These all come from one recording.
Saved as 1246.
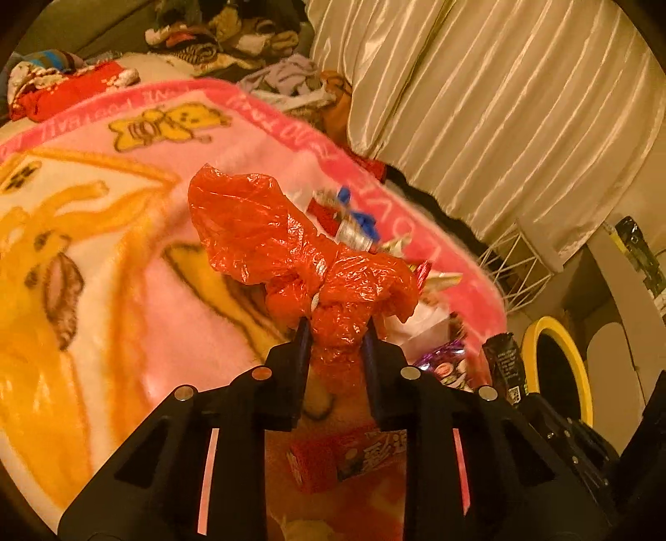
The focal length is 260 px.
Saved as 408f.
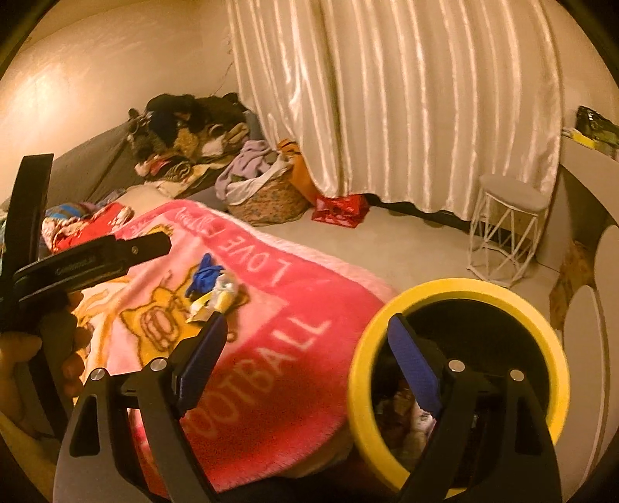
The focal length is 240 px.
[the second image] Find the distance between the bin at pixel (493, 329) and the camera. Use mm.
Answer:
235
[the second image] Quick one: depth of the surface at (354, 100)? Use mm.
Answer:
1134
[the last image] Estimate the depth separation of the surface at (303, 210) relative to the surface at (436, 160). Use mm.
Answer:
584
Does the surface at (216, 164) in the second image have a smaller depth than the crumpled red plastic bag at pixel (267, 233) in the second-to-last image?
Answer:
no
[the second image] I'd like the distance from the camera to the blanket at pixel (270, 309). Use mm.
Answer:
315
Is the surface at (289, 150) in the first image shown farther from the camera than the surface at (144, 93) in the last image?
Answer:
no
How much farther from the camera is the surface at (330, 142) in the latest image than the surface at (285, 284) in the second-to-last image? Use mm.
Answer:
1181
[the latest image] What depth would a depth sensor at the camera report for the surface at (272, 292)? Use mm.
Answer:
347
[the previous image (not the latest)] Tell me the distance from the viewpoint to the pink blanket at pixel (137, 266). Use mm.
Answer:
146
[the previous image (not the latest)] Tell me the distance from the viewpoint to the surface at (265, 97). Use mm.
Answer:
1055
